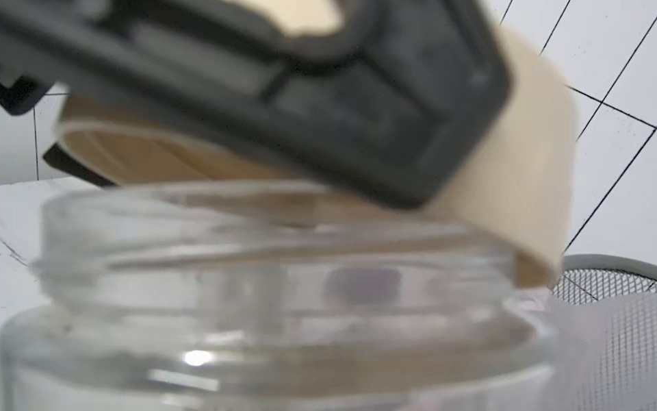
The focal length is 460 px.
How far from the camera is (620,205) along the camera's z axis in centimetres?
50.6

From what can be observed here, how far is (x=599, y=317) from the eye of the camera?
10.79 inches

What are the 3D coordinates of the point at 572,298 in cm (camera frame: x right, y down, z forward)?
(13.2, 4.9, 27.0)

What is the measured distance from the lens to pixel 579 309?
0.264 meters

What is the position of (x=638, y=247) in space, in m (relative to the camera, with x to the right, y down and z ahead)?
(0.303, 0.042, 0.497)

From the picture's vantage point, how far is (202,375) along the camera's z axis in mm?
48

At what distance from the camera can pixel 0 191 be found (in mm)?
555

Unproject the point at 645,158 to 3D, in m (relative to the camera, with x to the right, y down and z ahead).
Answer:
(0.299, -0.039, 0.488)

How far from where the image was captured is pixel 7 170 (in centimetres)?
58.7

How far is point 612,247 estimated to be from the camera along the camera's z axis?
0.513 metres

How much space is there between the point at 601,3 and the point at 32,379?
57.5cm

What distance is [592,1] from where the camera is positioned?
507 mm

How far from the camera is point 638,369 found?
0.289 m
